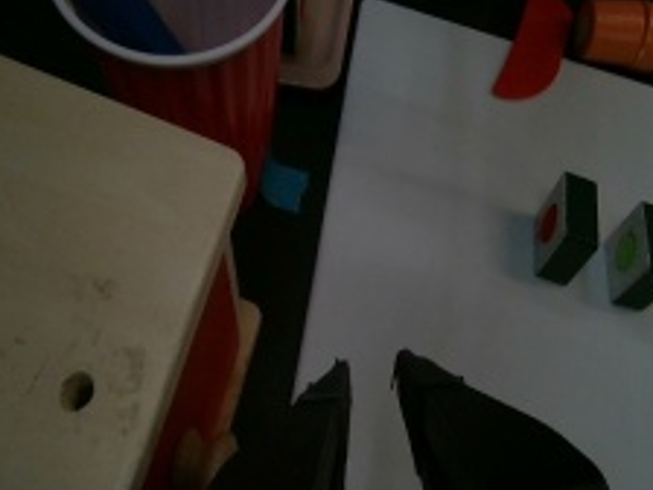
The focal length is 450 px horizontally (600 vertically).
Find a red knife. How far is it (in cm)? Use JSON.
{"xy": [534, 59], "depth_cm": 33.7}
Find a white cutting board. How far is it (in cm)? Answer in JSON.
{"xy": [438, 182], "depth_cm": 28.8}
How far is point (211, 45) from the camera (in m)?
0.253
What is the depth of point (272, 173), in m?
0.277
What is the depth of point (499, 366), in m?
0.253
